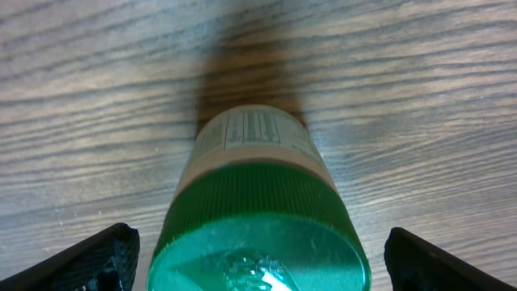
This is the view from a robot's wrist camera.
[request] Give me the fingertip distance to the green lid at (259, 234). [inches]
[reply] 1.2 inches.
